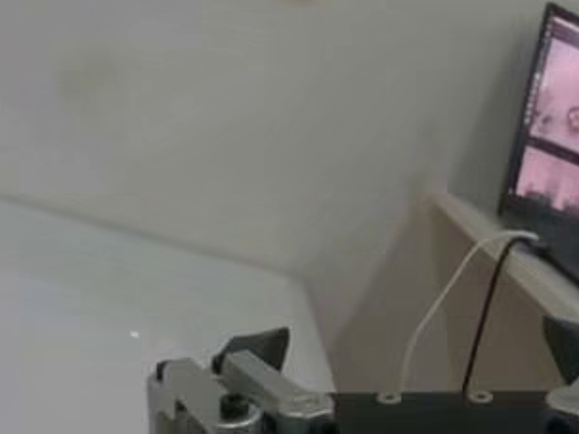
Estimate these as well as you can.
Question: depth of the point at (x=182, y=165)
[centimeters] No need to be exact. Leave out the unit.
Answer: 70

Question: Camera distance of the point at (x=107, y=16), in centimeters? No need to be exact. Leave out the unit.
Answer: 64

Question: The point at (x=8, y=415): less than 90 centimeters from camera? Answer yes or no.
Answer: Yes

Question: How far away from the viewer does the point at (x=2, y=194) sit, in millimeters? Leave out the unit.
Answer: 678

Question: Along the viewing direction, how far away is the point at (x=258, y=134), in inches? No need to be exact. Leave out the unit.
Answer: 28

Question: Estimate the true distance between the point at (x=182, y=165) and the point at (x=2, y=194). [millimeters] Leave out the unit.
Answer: 174

